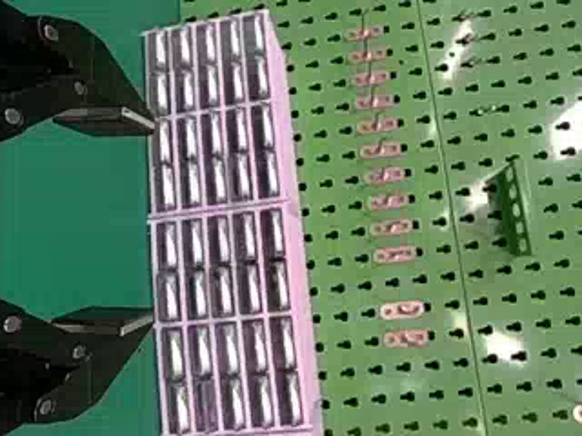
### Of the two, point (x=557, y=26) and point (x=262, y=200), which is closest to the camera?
point (x=262, y=200)

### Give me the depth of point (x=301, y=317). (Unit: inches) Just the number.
24.1

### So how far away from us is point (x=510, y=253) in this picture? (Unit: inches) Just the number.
26.3

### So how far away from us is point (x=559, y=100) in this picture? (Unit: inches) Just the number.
27.4

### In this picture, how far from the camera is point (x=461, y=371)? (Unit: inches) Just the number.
25.8

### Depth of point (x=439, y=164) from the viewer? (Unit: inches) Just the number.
28.2

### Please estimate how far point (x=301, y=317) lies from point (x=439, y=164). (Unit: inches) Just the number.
14.9

